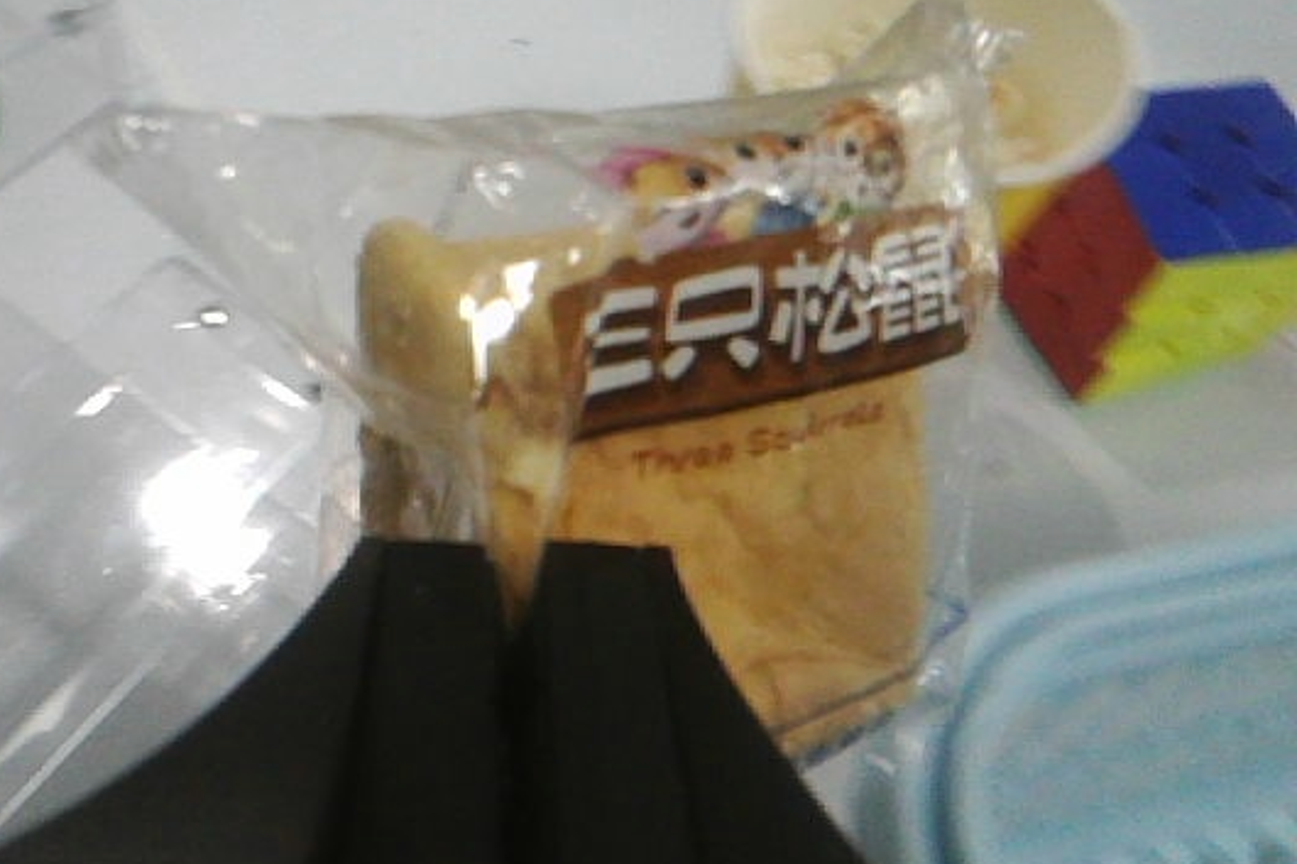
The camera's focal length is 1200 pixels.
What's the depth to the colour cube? Around 0.435 m.
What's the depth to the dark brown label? Around 0.128 m.
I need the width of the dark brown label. Around 0.018 m.
